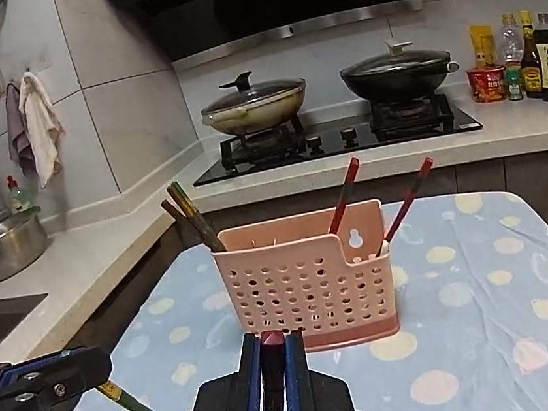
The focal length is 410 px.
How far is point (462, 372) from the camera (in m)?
0.362
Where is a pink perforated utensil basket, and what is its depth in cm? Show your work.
Position in the image: (288, 274)
Edges: (231, 298), (390, 266)
Span in pixels = √((390 - 231)² + (298 - 266)²) = 162 px
Real span ≈ 17.8 cm
Depth = focal length × real span / span in pixels = 410 × 17.8 / 162 = 45.0 cm
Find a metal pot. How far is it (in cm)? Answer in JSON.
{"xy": [251, 109], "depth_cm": 103.2}
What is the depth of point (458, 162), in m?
0.798
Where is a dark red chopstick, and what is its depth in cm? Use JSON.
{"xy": [353, 168], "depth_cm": 35.7}
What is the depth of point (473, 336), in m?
0.399
